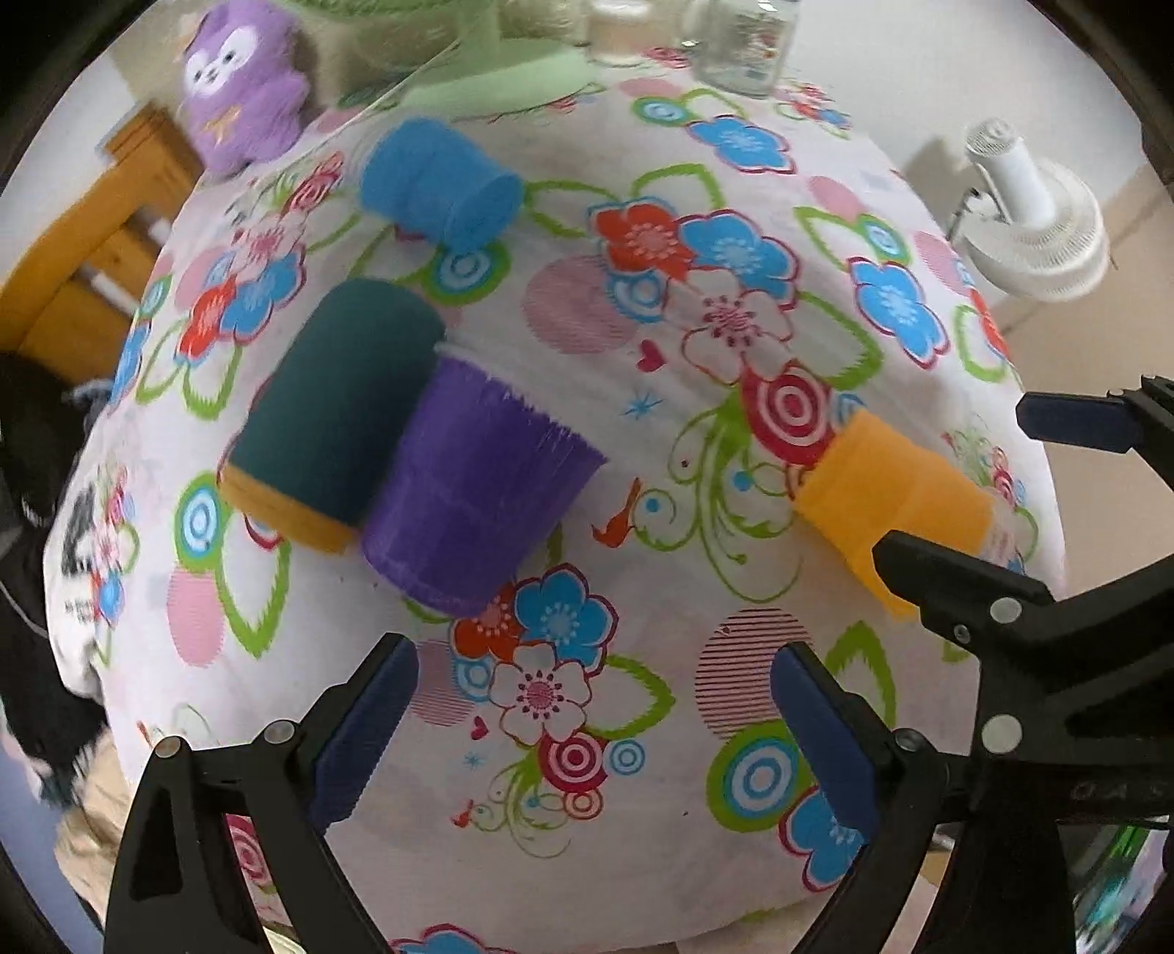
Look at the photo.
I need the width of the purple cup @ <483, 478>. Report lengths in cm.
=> Maybe 5.7cm.
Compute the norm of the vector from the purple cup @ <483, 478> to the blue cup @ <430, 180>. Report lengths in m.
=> Roughly 0.166m.
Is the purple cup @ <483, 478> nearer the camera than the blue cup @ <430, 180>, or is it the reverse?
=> That's the purple cup.
